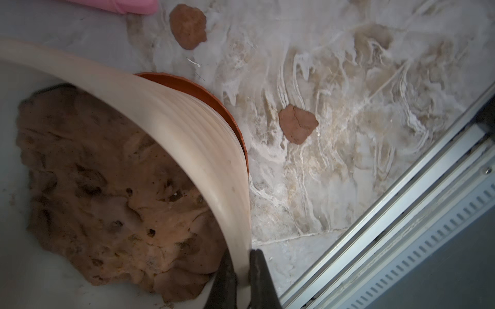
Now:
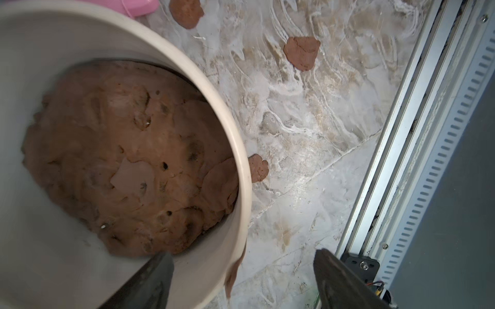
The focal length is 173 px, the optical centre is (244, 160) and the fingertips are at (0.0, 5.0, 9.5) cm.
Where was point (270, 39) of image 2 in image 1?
[269, 97]
